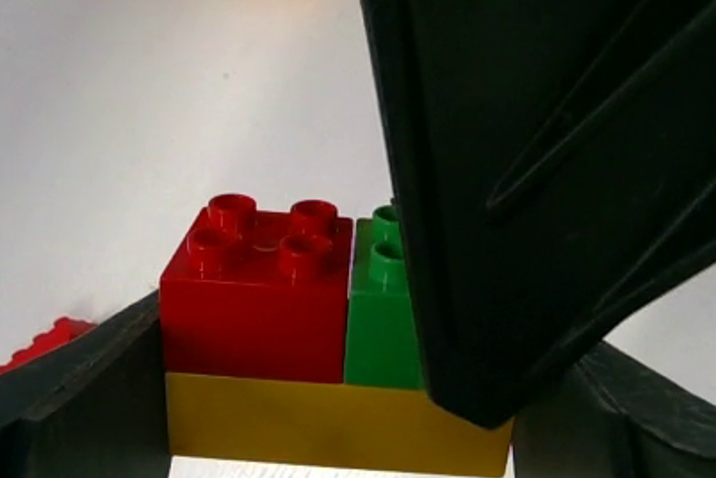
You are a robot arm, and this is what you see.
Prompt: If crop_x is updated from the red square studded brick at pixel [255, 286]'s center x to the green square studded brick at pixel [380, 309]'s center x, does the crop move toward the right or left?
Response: right

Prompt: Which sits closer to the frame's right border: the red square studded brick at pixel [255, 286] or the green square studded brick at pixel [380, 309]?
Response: the green square studded brick

